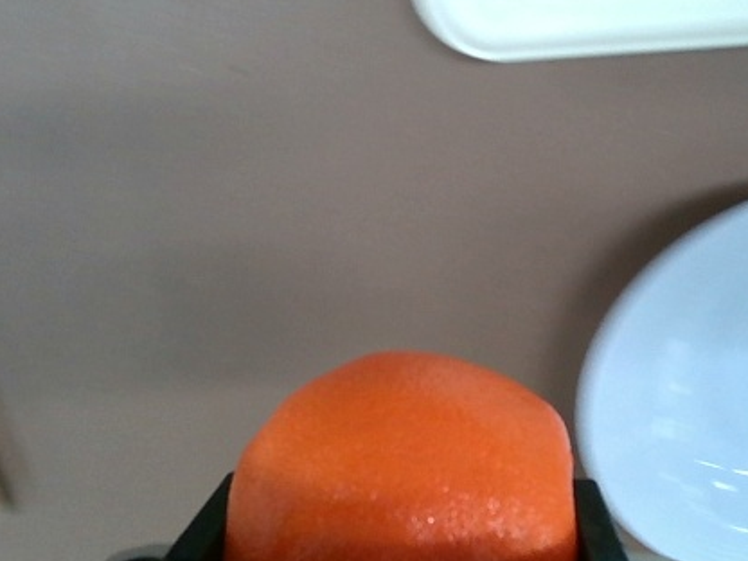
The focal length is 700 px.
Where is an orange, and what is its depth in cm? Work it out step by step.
Position in the image: (403, 527)
Edges: (227, 521), (574, 521)
Apparent span = 574 - 227 = 347 px
Actual span ~ 6.3 cm
Depth = focal length * actual span / apparent span = 700 * 6.3 / 347 = 12.7 cm
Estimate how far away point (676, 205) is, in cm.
31.9
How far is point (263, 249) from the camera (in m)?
0.339
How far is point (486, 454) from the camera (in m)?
0.124
